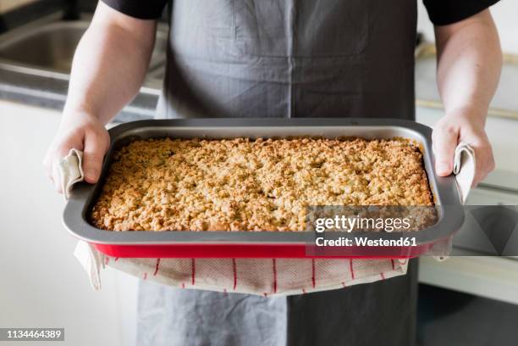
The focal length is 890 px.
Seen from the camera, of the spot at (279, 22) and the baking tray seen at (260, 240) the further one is the spot at (279, 22).
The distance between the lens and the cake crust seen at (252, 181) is 0.982 m.
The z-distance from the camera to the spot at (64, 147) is 0.947 m.
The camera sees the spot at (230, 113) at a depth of 1.112 m.
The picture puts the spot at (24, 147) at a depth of 1.405 m.
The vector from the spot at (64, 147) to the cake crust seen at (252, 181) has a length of 0.207 m.
